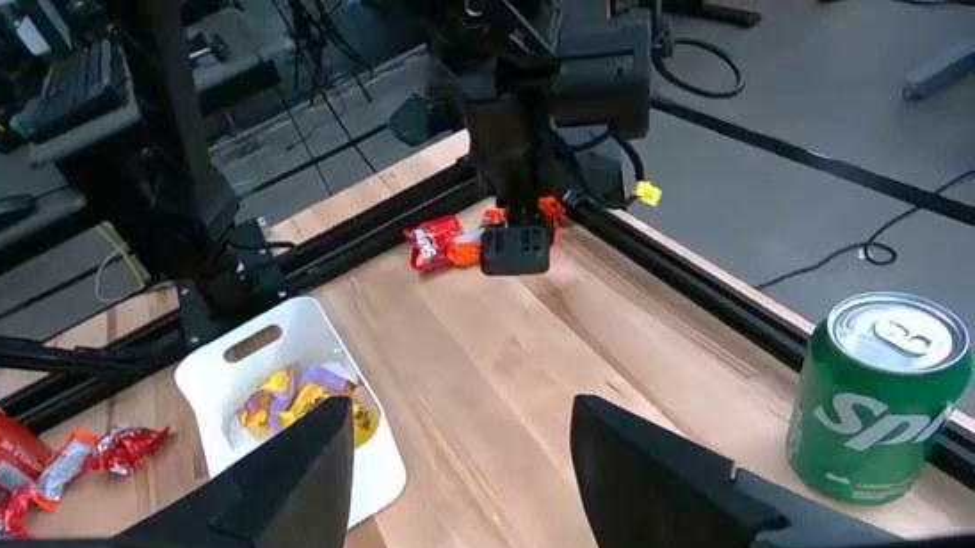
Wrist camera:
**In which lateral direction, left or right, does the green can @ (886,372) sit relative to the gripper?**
right

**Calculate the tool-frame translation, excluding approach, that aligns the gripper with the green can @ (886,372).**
211 mm to the right and 62 mm down

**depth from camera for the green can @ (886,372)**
about 270 mm

